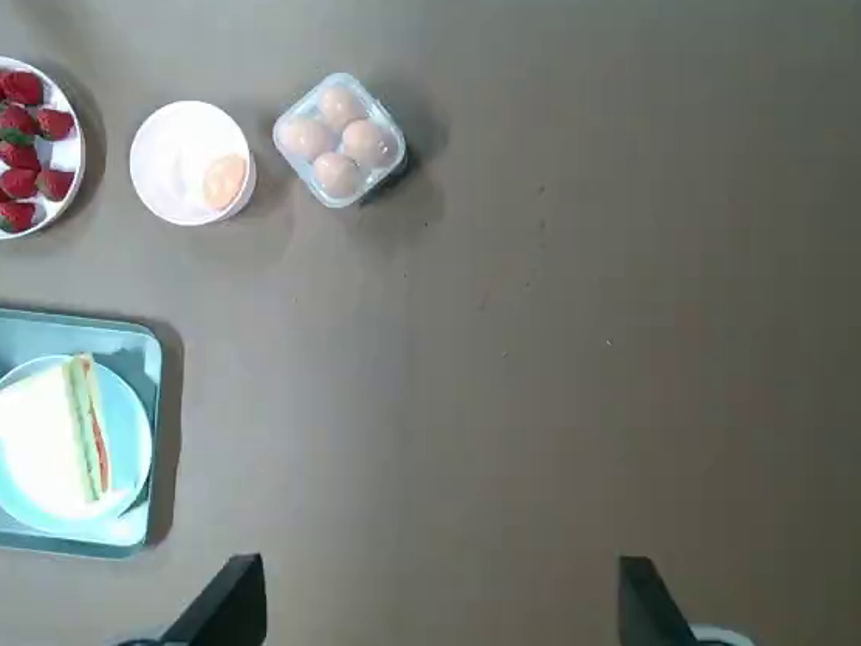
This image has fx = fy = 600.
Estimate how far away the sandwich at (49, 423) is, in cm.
57.8
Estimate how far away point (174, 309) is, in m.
0.625
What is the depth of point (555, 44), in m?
0.595
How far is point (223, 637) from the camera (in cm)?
11.7
